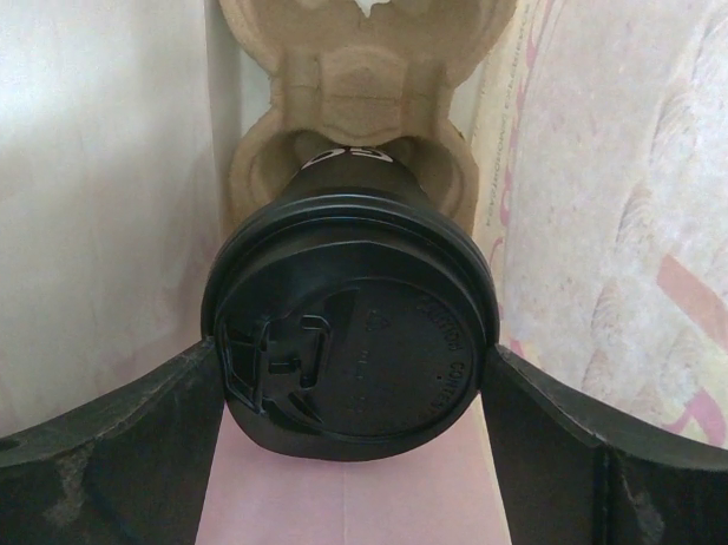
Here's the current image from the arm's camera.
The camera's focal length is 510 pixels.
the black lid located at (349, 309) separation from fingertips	0.023 metres
